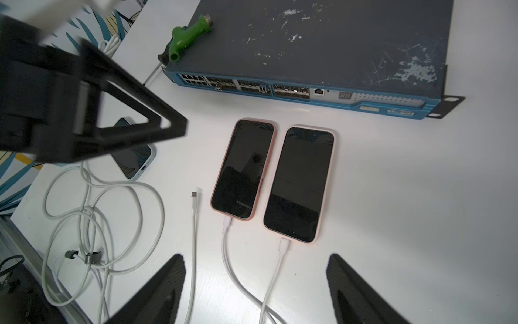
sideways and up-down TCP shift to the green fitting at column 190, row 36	13 centimetres to the left; 13 centimetres up
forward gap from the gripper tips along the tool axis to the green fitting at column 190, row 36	35 centimetres
